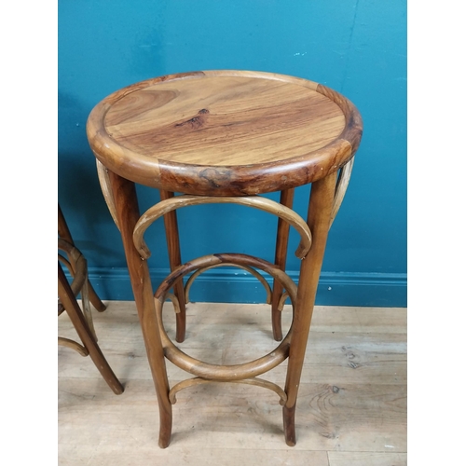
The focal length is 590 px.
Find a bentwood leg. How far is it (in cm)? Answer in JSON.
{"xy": [143, 298], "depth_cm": 113.2}
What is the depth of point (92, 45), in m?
1.36
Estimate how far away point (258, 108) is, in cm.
109.7
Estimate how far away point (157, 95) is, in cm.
114.7
